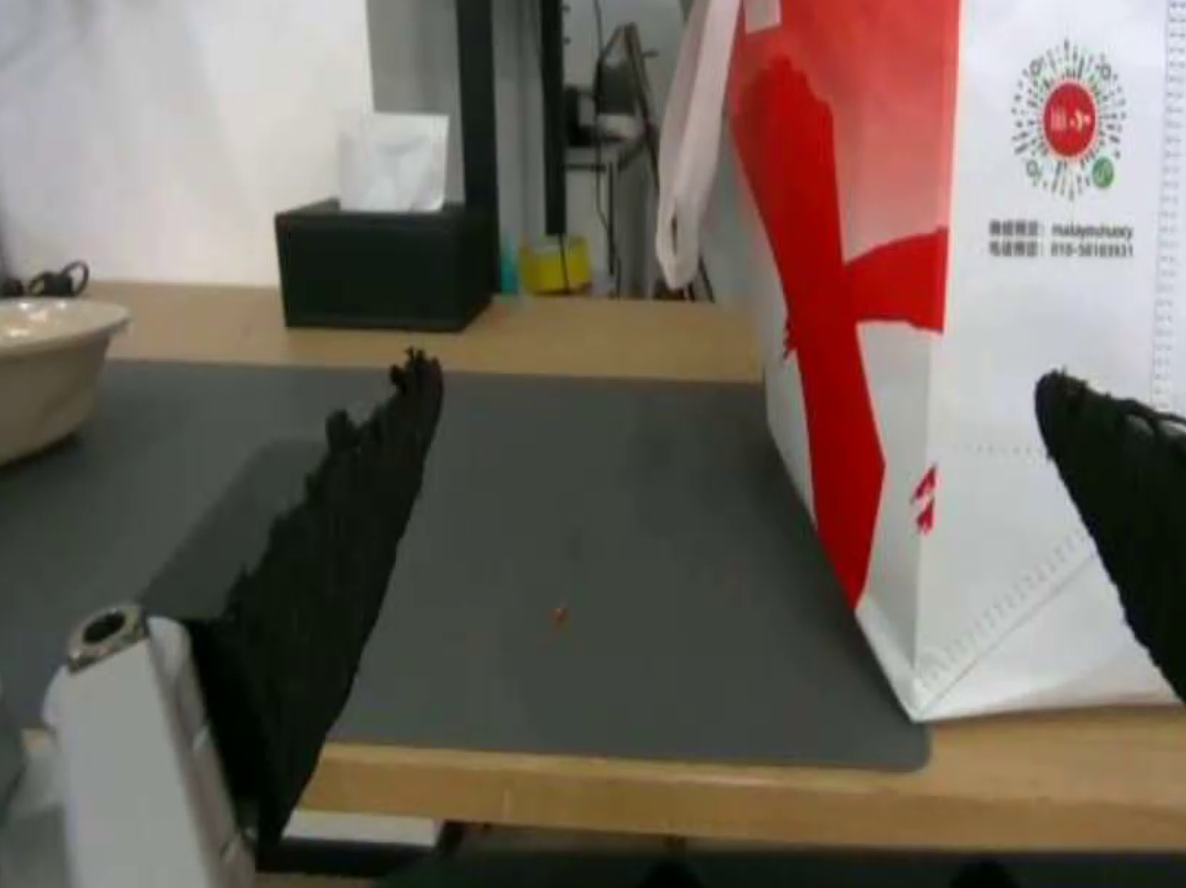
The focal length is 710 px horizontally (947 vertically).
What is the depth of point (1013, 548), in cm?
30.5
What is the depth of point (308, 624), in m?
0.085
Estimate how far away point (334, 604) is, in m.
0.090
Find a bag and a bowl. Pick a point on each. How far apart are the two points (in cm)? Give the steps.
Bag: pixel (1056, 104), depth ≈ 27.7 cm
Bowl: pixel (40, 346), depth ≈ 47.2 cm
Difference across the image ≈ 58.0 cm
Depth difference = 47.2 - 27.7 = 19.5 cm
Distance = sqrt(difference across the image^2 + depth difference^2) = sqrt(58.0^2 + 19.5^2) = 61.2 cm
